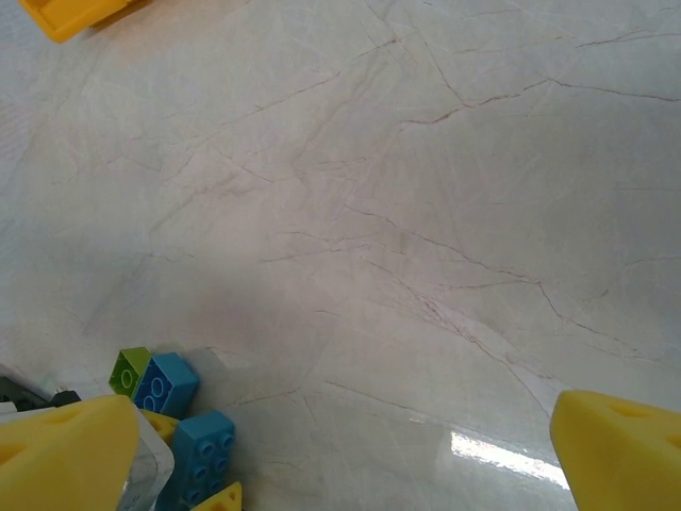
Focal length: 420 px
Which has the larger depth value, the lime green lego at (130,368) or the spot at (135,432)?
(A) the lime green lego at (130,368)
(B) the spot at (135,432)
A
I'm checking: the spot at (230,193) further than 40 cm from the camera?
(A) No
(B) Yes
A
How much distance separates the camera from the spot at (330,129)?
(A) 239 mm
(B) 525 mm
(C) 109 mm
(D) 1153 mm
A
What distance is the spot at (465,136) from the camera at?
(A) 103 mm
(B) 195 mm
B
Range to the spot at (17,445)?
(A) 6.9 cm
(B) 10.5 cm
A
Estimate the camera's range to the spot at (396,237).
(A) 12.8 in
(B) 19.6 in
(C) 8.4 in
C
